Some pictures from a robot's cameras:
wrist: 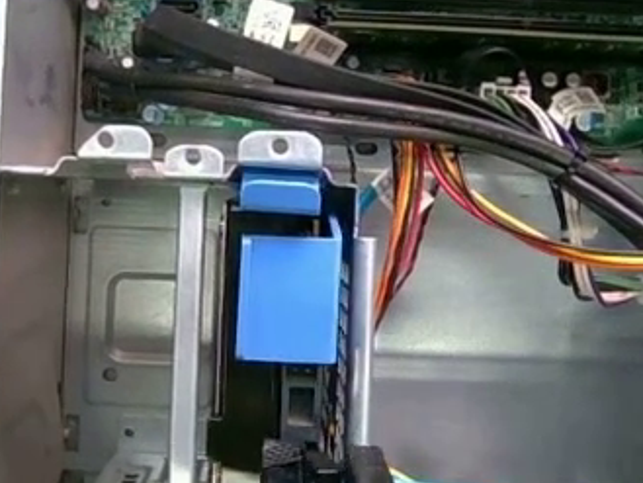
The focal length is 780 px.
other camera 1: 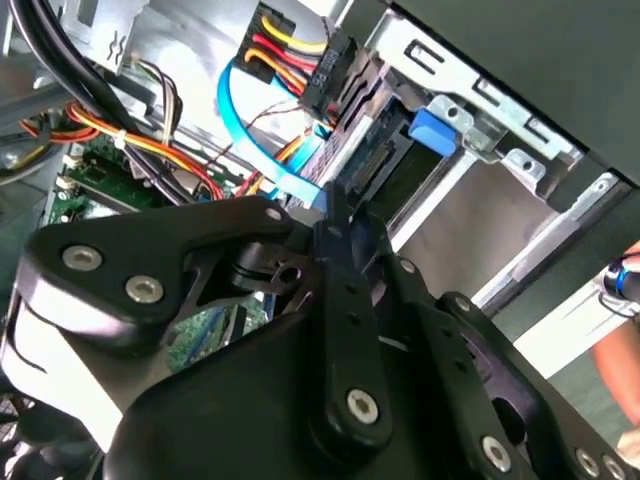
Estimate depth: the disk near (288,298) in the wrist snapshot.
Somewhere near 162 mm.
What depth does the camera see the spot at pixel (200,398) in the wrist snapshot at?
Somewhere near 168 mm.
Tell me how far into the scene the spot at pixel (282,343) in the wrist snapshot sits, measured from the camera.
Somewhere near 163 mm.
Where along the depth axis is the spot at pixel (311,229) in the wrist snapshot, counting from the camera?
Close to 168 mm.
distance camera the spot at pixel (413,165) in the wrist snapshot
Approximately 248 mm.
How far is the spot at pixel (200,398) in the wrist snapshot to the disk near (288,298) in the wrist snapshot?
About 29 mm.
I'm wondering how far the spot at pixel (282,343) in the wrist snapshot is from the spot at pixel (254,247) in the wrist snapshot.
~21 mm
